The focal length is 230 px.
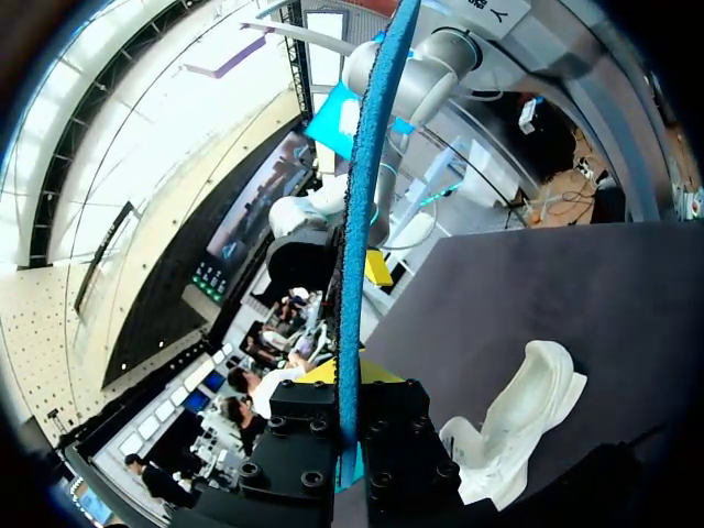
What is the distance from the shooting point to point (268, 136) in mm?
5297

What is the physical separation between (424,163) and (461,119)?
2.325 metres

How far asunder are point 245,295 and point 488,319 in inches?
273.24

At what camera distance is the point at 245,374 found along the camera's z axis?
4.395ft

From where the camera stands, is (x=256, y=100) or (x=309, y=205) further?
(x=256, y=100)

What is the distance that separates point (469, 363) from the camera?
42.6 cm

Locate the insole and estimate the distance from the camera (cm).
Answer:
(358,220), 6.2 cm

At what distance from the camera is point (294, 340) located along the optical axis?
120.96 inches

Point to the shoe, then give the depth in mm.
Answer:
(517, 422), 201 mm

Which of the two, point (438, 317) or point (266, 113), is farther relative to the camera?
point (266, 113)

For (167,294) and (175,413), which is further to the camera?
(167,294)

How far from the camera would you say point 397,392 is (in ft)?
0.256

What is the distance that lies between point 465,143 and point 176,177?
5.784m

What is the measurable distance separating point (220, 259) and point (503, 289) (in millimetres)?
6953

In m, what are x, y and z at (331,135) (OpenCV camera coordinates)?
(-0.134, -0.972, 1.494)

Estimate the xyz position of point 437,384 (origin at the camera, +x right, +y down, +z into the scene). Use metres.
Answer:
(0.203, 0.268, 0.469)

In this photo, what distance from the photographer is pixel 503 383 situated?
0.311 meters

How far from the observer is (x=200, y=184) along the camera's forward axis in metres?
4.631

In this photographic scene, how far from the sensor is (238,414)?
1.423m
